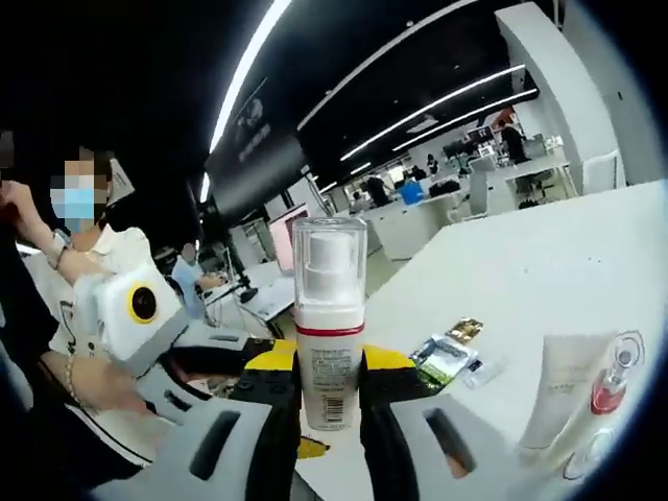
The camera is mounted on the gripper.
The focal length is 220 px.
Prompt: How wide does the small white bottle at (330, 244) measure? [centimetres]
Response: 2.6 cm

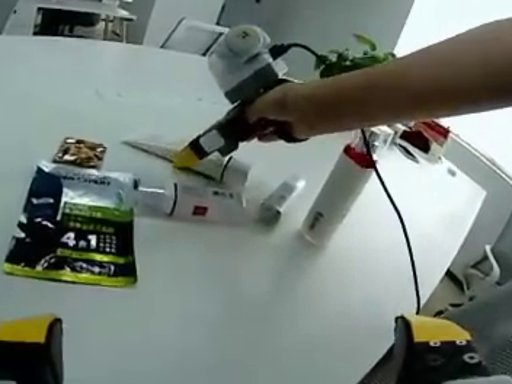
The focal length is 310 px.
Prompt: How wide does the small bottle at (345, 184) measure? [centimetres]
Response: 4.2 cm

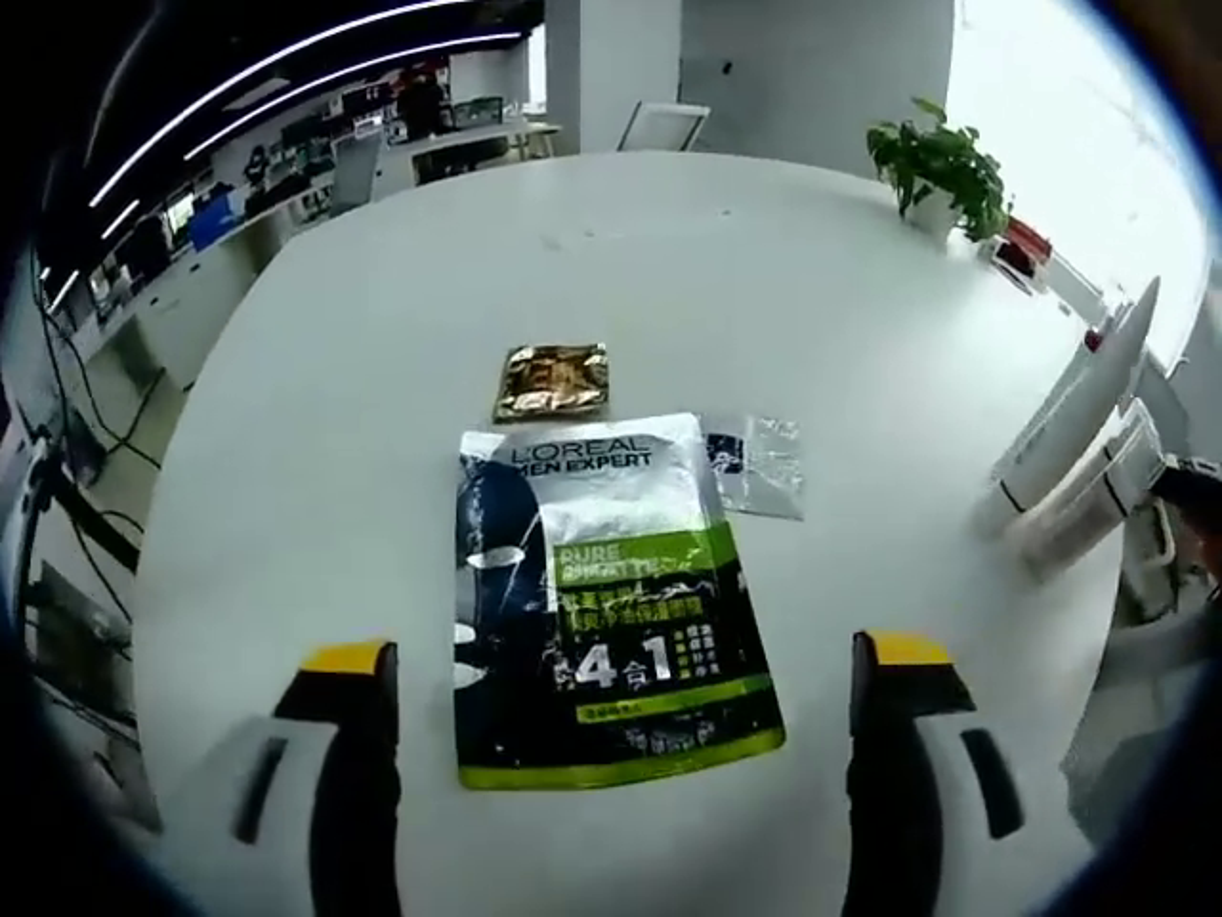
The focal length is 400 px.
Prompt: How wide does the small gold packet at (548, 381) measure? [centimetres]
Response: 6.2 cm

